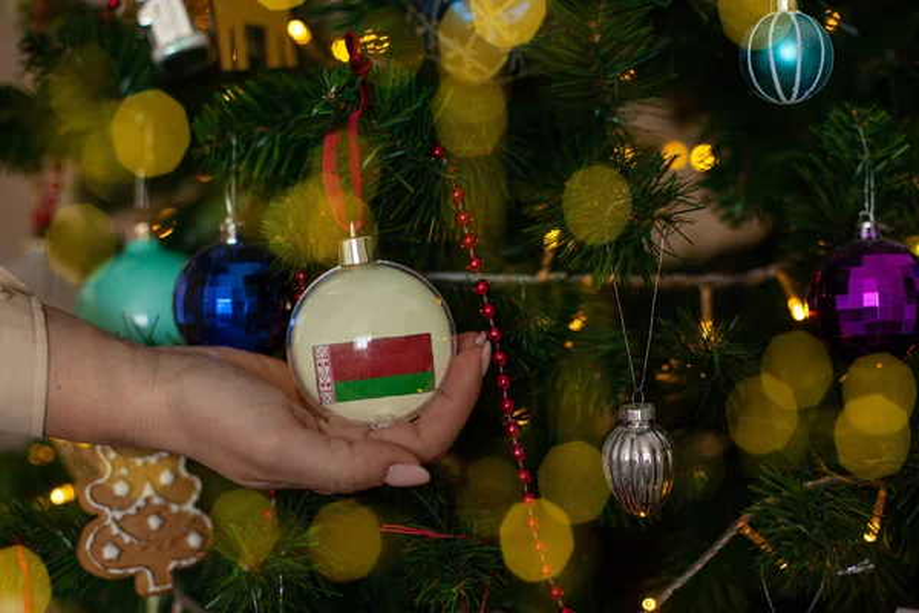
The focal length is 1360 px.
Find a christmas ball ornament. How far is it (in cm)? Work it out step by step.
Position in the image: (369, 339)
Edges: (349, 238), (386, 425)
Size in the image = √((386 - 349)² + (425 - 238)²) = 191 px
Actual size ≈ 9.5 cm
Depth = focal length · actual size / size in the image = 1360 · 9.5 / 191 = 67.6 cm
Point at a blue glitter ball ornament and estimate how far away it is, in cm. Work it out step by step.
Position in the image: (232, 299)
Edges: (183, 272), (285, 328)
Size in the image = √((285 - 183)² + (328 - 272)²) = 116 px
Actual size ≈ 6.5 cm
Depth = focal length · actual size / size in the image = 1360 · 6.5 / 116 = 76.2 cm
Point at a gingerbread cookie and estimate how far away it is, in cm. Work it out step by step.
Position in the image: (143, 518)
Edges: (134, 449), (152, 595)
Size in the image = √((152 - 134)² + (595 - 449)²) = 147 px
Actual size ≈ 8.6 cm
Depth = focal length · actual size / size in the image = 1360 · 8.6 / 147 = 79.6 cm
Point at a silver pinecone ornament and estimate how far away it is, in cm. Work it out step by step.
Position in the image: (639, 460)
Edges: (634, 405), (644, 517)
Size in the image = √((644 - 634)² + (517 - 405)²) = 112 px
Actual size ≈ 5.5 cm
Depth = focal length · actual size / size in the image = 1360 · 5.5 / 112 = 66.8 cm
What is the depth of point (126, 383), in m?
0.694
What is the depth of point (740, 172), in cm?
89.7
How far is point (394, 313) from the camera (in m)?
0.676
